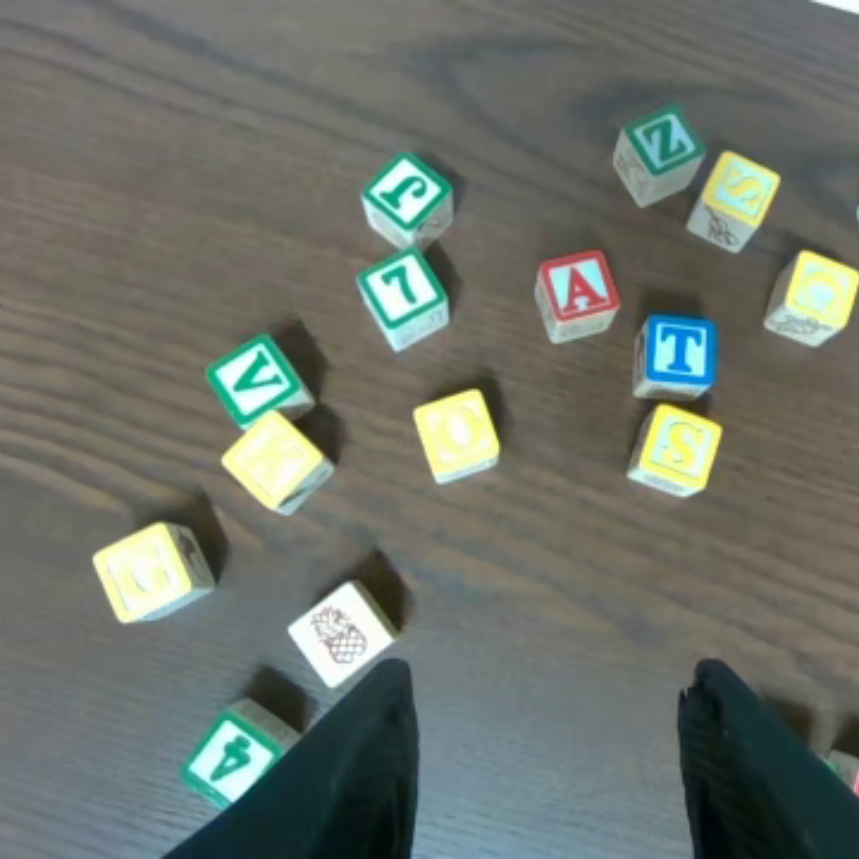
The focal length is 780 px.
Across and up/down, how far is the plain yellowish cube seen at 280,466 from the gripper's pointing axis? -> 10.6 cm left, then 7.9 cm down.
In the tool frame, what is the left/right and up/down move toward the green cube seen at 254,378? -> 11.9 cm left, then 5.0 cm down.
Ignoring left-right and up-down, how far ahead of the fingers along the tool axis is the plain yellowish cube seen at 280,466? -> 20.4 cm.
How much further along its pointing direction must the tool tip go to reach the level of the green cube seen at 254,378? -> 22.6 cm.
